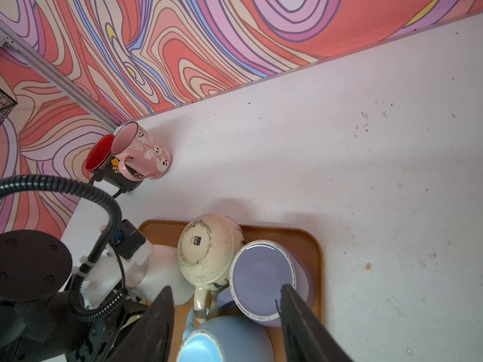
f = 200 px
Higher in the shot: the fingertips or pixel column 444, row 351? The fingertips
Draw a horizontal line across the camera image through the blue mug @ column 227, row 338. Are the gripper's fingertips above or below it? Above
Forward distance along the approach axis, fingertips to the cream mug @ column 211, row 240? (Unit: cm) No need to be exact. Around 15 centimetres
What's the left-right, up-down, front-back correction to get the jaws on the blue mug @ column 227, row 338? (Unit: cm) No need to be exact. Right 0 centimetres / down 14 centimetres / forward 6 centimetres
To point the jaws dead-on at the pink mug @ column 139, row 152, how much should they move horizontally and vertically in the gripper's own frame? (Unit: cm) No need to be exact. Left 19 centimetres / down 6 centimetres
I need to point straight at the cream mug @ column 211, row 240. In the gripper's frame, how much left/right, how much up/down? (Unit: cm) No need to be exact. Left 2 centimetres / down 10 centimetres
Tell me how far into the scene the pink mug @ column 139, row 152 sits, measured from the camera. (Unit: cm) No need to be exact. Around 45 centimetres
